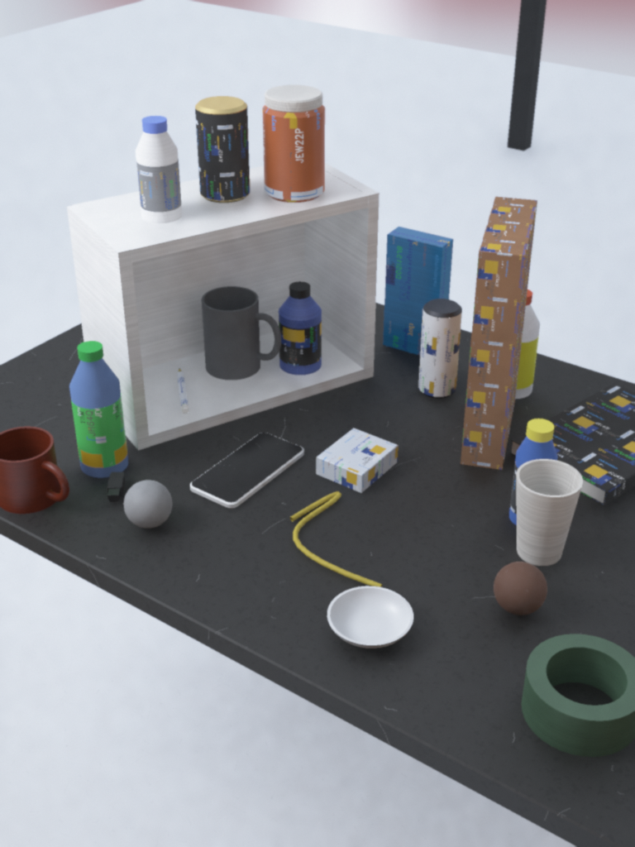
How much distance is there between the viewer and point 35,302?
341.3 centimetres

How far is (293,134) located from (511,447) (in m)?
0.492

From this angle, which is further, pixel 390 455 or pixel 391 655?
pixel 390 455

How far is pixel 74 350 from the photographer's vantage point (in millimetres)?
1694

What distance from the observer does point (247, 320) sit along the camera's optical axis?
1545mm

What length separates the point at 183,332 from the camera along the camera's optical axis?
63.79 inches

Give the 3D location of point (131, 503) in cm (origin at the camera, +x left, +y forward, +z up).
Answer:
(21.6, 129.6, -9.3)

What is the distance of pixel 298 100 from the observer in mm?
1376

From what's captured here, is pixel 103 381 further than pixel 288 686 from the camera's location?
Yes

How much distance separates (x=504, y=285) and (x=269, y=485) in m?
0.381

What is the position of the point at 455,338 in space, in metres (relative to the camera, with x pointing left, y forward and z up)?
(-0.190, 1.530, 0.116)

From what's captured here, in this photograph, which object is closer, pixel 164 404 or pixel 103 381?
pixel 103 381

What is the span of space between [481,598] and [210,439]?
45.1 centimetres

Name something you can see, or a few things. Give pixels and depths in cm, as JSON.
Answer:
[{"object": "box", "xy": [497, 330], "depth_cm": 132.5}]

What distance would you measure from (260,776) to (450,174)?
297.1 cm

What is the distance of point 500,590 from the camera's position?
1.178 m

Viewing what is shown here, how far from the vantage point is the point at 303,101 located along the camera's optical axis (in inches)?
54.21

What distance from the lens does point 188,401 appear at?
153.7 cm
